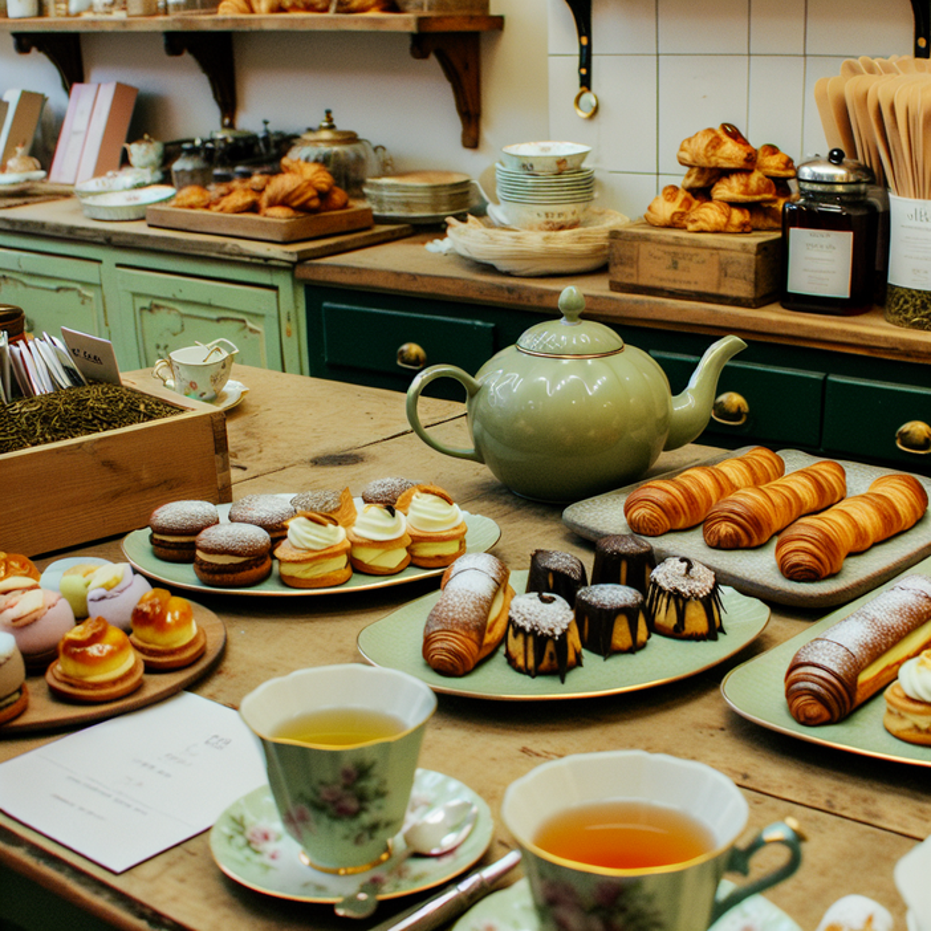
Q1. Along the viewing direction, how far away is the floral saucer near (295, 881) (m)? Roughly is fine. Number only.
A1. 0.9

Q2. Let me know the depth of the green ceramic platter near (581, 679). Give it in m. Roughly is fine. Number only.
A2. 1.1

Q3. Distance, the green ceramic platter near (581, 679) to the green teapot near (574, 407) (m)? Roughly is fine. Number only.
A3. 0.3

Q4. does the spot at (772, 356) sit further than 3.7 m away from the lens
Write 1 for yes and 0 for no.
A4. 0

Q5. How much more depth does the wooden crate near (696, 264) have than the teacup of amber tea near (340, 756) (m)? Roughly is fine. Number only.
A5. 1.2

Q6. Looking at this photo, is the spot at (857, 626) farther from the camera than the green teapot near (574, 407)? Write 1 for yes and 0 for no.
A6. 0

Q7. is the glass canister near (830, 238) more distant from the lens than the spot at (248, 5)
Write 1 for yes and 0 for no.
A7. 0

